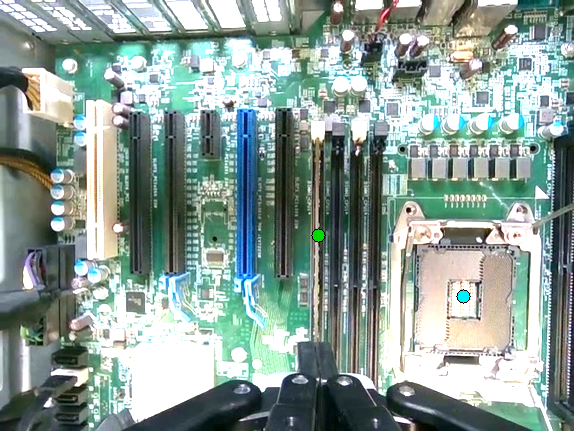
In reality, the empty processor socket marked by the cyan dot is 1.9 in wide.
